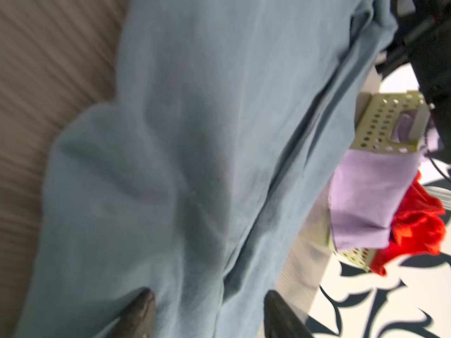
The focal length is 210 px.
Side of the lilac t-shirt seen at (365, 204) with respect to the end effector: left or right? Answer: right
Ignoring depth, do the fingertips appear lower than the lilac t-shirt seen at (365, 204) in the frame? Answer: Yes
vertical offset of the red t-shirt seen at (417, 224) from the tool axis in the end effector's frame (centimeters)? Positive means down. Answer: 10.8
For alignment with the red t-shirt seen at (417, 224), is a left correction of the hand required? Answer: No
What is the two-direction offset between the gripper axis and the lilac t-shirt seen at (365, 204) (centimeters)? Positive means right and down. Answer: 25.5, 9.1
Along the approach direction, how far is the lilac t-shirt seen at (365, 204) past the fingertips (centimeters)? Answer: 22.1
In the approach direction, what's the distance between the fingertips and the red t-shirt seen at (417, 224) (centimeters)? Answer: 19.4
